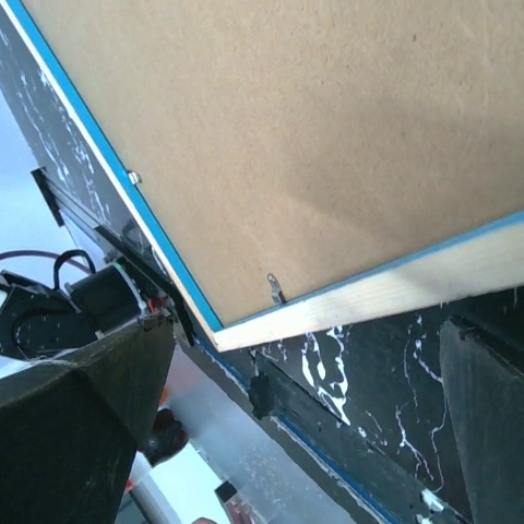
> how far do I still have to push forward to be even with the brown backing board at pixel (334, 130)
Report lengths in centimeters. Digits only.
5.1
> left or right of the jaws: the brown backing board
right
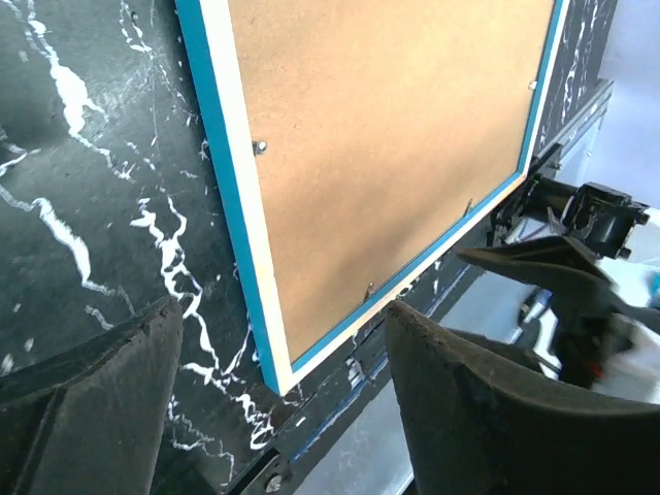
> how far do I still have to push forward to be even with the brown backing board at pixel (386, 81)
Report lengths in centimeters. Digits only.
21.1
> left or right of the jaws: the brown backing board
right
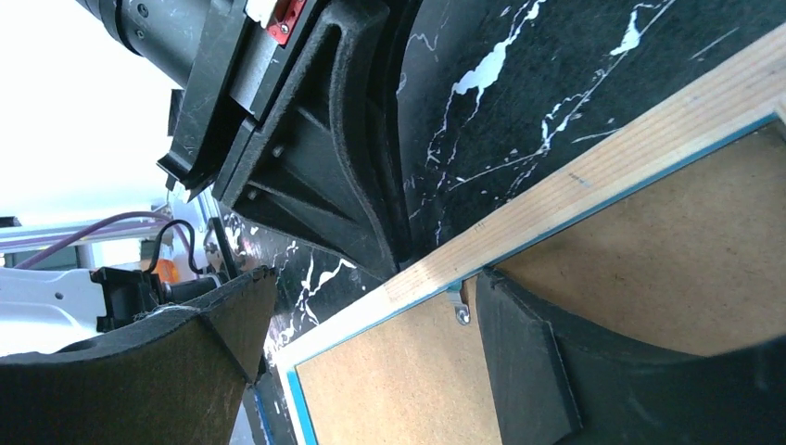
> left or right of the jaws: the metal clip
right
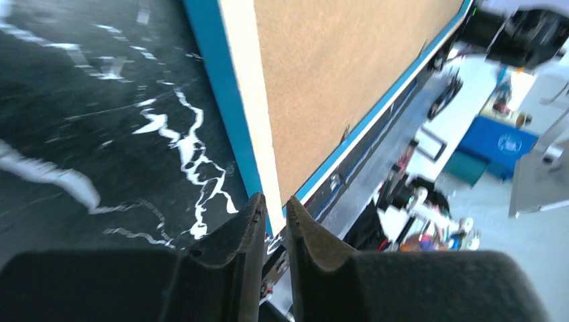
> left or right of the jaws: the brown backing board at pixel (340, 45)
right
